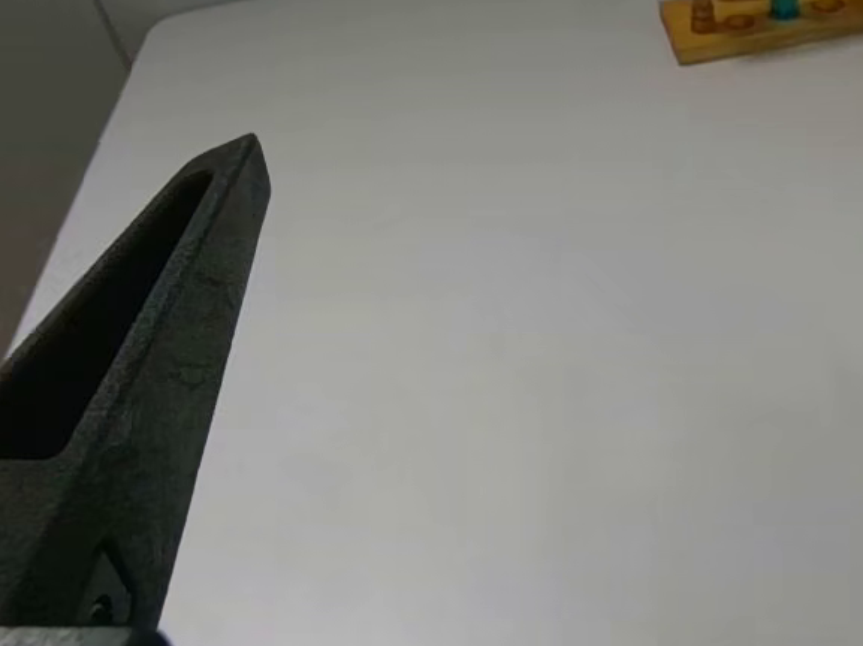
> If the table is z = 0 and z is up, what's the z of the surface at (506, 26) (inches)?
roughly 0.0 inches
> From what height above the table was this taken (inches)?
roughly 13.8 inches
